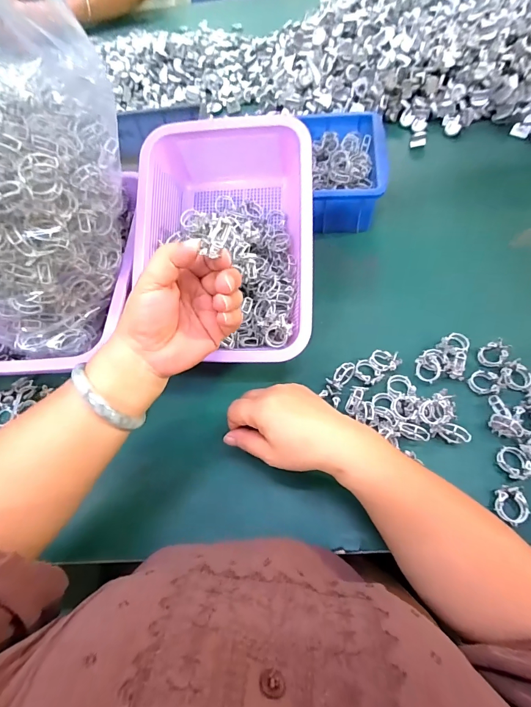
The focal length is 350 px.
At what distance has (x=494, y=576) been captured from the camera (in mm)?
251

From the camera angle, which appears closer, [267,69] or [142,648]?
[142,648]

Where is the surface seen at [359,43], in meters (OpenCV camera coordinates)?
(0.160, -0.526, 0.599)

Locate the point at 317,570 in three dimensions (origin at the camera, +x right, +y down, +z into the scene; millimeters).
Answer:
(40, 169, 271)

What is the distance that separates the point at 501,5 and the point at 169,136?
63.6cm

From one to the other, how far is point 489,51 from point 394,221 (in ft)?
1.111

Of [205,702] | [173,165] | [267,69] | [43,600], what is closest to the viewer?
[205,702]

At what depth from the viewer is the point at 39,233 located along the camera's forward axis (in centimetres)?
29.5

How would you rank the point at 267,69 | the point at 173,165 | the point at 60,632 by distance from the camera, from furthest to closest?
the point at 267,69
the point at 173,165
the point at 60,632

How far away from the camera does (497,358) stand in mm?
384

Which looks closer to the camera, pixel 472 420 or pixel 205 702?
pixel 205 702

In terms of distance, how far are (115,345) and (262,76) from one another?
0.672m

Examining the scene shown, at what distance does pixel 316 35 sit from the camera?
2.036ft

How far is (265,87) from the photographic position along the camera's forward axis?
0.655 metres

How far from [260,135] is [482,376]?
0.363 metres

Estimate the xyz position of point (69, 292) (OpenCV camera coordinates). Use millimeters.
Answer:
(-199, -62, 358)

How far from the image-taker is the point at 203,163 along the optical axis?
43.6 cm

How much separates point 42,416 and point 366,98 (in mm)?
650

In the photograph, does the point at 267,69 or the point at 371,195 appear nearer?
the point at 371,195

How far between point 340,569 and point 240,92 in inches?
31.00

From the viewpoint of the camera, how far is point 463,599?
25.5cm

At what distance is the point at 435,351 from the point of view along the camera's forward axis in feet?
1.295

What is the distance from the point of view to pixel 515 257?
0.447 m
